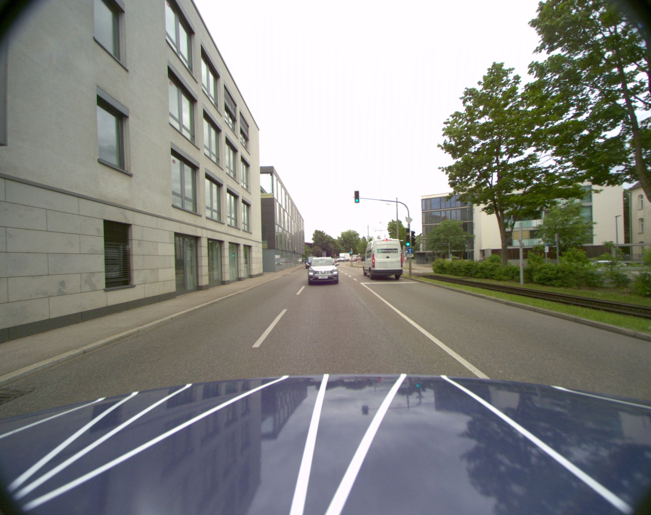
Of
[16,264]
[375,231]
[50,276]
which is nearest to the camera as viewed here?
[16,264]

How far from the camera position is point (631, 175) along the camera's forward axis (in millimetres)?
9430

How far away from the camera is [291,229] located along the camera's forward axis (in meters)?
41.4

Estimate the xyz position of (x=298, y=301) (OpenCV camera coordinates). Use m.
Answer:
(-1.11, 1.64, 8.99)

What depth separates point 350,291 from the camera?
11.3m

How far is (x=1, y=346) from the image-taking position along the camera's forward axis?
174 inches

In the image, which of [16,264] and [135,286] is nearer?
[16,264]

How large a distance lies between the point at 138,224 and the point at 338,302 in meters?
7.45

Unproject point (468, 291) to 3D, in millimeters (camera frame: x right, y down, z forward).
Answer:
(6352, 1420, 10284)

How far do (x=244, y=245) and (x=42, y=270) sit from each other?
13154 mm

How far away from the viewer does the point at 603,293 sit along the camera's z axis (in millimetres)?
8833

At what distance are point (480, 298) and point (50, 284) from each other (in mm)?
12623

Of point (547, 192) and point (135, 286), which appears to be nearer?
point (135, 286)

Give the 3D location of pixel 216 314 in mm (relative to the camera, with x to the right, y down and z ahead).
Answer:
(-3565, 1748, 7363)

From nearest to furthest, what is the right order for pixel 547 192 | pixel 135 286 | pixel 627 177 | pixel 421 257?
pixel 135 286 → pixel 627 177 → pixel 547 192 → pixel 421 257

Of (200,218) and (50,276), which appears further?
(200,218)

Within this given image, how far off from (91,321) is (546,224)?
38.0 metres

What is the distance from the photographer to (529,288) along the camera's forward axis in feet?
36.8

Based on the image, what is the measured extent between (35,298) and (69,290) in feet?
2.19

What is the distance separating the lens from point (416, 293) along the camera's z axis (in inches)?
420

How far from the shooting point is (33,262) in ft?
16.3

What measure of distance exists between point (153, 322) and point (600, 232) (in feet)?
155

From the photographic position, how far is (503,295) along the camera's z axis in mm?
9853
